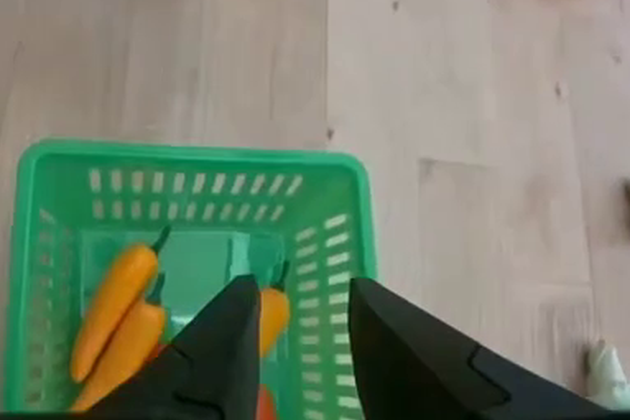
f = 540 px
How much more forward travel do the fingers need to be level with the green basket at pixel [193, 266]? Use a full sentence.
The forward offset of the green basket at pixel [193, 266] from the gripper's fingertips along the gripper's pointing direction is 10.1 cm.
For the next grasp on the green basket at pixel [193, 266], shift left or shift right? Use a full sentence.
To center on the green basket at pixel [193, 266], the arm must translate left.
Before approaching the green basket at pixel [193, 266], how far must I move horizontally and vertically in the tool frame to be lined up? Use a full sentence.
To line the gripper up with the green basket at pixel [193, 266] in its own frame, it should move 3.6 cm to the left and 4.3 cm down.
